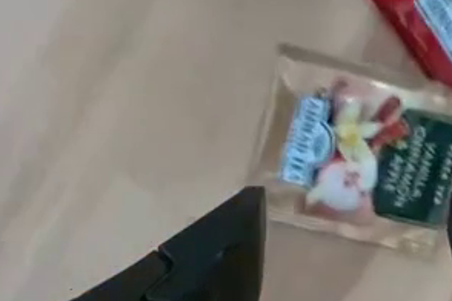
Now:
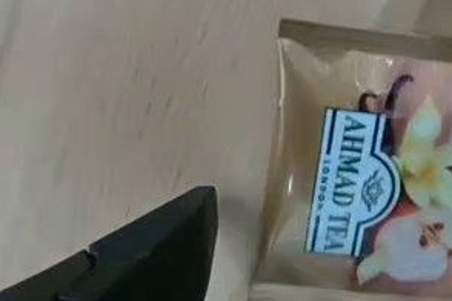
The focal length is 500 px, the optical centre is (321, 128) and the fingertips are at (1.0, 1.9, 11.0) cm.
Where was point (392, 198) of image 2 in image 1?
[330, 152]
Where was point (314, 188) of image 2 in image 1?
[286, 139]
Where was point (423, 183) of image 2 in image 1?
[348, 145]
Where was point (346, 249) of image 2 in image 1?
[301, 181]
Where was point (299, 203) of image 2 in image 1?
[277, 148]
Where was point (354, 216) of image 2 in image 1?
[308, 159]
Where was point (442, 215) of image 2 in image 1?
[358, 167]
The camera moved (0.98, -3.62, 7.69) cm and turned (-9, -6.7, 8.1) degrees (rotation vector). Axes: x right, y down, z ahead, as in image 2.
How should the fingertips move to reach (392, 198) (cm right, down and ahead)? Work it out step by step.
Same point in image 1: (330, 152)
Lens distortion: small
With the camera's turn undone = (330, 152) rotated by (9, 6.7, -8.1) degrees = (387, 68)
Disparity in y = 68 - 198 = -130 px
Pixels from centre = 68 - 128 = -60 px
Depth = (focal length * move down - pixels from centre * move ahead) / disparity = (500 * (-3.62) - (-60) * 7.69) / (-130) = (-1810 - (-461.4)) / (-130) = -1348.6 / (-130) = 10.4 cm
Right of the camera = (x - centre x) * depth / focal length = (392 - 321) * 10.4 / 500 = 1.5 cm
Down from the camera = (y - centre y) * depth / focal length = (198 - 128) * 10.4 / 500 = 1.5 cm
Offset = (right, down, depth) - fingertips = (1.5, 1.5, 10.4) - (1.0, 1.9, 11.0) = (0.5, -0.4, -0.6) cm
Would the fingertips close on that exact spot? yes
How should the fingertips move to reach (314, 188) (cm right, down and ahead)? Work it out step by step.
Same point in image 1: (286, 139)
Lens distortion: small
With the camera's turn undone = (286, 139) rotated by (9, 6.7, -8.1) degrees = (341, 61)
Disparity in y = 61 - 188 = -127 px
Pixels from centre = 61 - 128 = -67 px
Depth = (focal length * move down - pixels from centre * move ahead) / disparity = (500 * (-3.62) - (-67) * 7.69) / (-127) = (-1810 - (-515.23)) / (-127) = -1294.77 / (-127) = 10.2 cm
Right of the camera = (x - centre x) * depth / focal length = (314 - 321) * 10.2 / 500 = -0.1 cm
Down from the camera = (y - centre y) * depth / focal length = (188 - 128) * 10.2 / 500 = 1.2 cm
Offset = (right, down, depth) - fingertips = (-0.1, 1.2, 10.2) - (1.0, 1.9, 11.0) = (-1.1, -0.7, -0.8) cm
Would the fingertips close on that exact spot? yes
